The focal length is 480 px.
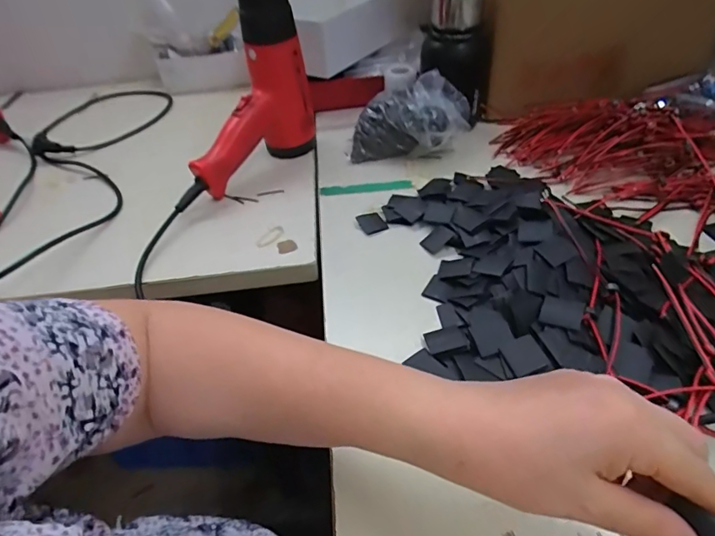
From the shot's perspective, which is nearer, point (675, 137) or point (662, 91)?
point (675, 137)

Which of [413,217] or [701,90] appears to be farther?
[701,90]

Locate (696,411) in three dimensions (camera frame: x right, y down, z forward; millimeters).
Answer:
(228, 97, 322)

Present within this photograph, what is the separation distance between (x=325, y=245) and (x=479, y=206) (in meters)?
0.171

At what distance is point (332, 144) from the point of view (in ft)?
2.284

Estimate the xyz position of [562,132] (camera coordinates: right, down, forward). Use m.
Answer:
(0.256, -0.169, 0.597)

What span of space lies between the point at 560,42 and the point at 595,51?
0.047 meters

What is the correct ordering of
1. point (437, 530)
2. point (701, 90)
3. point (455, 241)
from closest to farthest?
1. point (437, 530)
2. point (455, 241)
3. point (701, 90)

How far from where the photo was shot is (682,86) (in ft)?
2.116

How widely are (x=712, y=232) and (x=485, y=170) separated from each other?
0.799 ft

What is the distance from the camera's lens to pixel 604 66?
0.626m

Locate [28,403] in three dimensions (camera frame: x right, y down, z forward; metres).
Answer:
(-0.149, 0.061, 0.216)

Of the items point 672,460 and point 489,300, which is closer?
point 672,460

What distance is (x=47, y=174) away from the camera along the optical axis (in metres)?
0.687

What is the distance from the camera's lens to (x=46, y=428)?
0.224 m

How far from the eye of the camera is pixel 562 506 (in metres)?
0.215

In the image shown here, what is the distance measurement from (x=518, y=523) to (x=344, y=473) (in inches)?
4.57

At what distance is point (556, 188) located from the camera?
1.845ft

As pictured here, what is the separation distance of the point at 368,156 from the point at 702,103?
16.80 inches

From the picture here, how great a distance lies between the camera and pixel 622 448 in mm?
206

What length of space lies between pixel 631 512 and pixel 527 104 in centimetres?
58.1

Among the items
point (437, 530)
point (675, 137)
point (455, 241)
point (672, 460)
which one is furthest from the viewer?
point (675, 137)

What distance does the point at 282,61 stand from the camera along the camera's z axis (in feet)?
1.873
